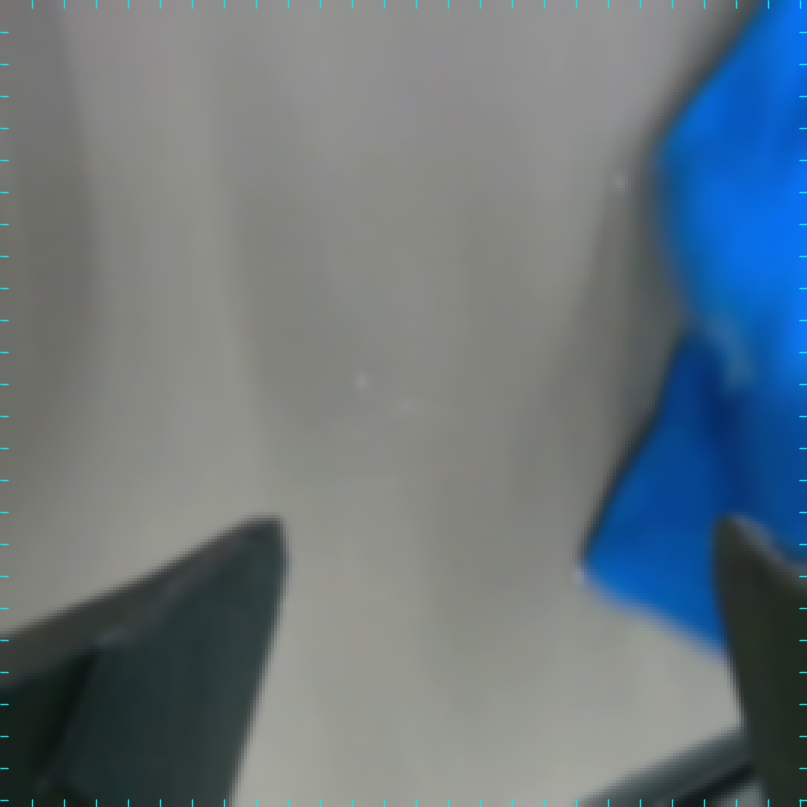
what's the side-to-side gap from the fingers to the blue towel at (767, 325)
Right: 14.4 cm
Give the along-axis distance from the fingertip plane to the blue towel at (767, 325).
22.2 cm
